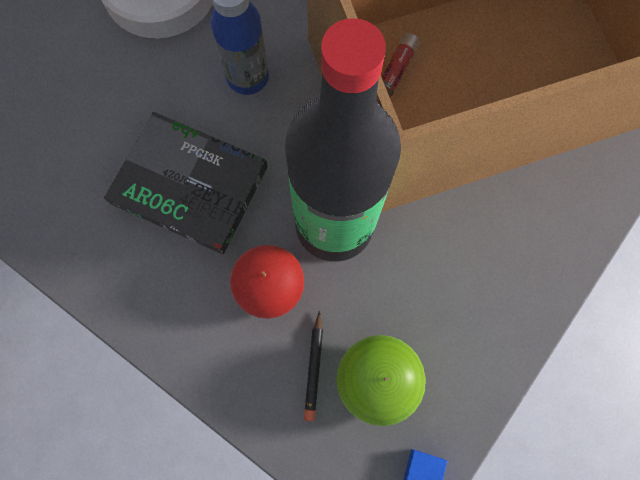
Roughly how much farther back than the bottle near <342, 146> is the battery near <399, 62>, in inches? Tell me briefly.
9.7 in.
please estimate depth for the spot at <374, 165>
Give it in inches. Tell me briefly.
Roughly 14.3 in from the viewpoint.
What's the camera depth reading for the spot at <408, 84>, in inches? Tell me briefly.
Maybe 23.7 in.
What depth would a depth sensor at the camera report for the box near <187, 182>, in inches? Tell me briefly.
Depth: 21.9 in.
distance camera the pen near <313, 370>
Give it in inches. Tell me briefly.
I'd estimate 20.7 in.
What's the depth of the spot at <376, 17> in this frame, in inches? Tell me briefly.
I'd estimate 23.9 in.
